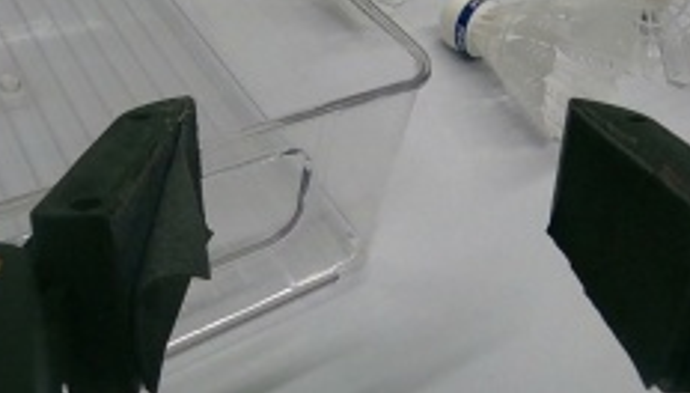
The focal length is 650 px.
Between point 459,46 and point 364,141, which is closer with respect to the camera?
point 364,141

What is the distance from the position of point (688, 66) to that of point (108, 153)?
29.5cm

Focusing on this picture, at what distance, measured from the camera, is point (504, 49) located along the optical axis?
0.836ft

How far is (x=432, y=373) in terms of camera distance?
0.598ft

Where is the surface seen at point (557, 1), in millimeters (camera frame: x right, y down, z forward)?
(79, -72, 237)

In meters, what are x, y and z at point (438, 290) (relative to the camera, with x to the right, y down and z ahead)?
(0.029, 0.029, 0.202)

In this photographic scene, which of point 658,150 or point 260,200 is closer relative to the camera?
point 658,150

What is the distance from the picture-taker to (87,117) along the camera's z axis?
22.8cm

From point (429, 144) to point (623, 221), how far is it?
158 mm

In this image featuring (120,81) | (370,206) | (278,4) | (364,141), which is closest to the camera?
(364,141)

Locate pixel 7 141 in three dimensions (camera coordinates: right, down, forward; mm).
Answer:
(-112, -18, 214)

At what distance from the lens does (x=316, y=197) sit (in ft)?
0.533

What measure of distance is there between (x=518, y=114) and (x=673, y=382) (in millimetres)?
197

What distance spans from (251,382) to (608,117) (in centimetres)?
11.5

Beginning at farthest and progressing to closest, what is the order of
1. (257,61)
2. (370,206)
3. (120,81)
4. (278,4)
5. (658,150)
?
(278,4)
(257,61)
(120,81)
(370,206)
(658,150)

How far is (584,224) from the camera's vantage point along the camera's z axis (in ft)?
0.336

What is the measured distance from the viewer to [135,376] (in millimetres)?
82

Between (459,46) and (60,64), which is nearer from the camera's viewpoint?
(60,64)

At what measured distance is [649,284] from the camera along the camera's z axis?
3.41 inches

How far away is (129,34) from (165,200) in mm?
196

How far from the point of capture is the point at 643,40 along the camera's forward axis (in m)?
0.322

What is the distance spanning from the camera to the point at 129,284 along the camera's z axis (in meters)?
0.079

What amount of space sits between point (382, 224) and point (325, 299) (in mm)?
37
